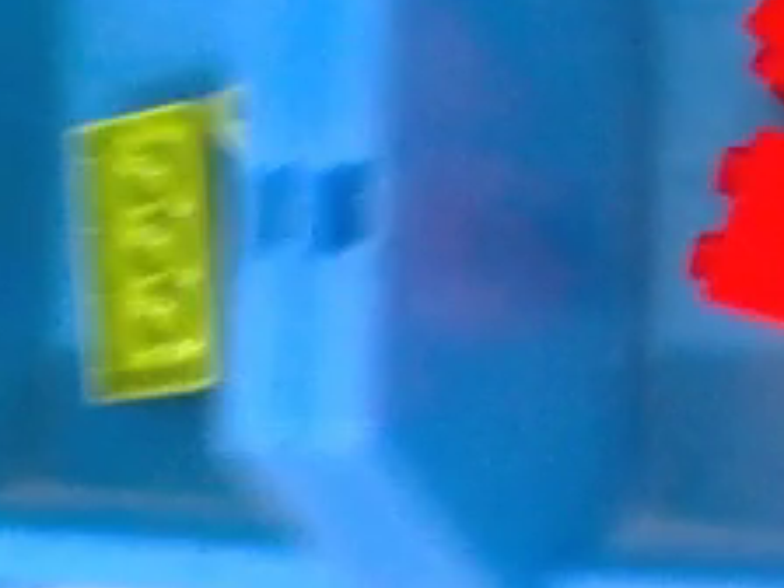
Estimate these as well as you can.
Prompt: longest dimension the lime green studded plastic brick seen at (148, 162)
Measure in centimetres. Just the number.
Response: 6.5

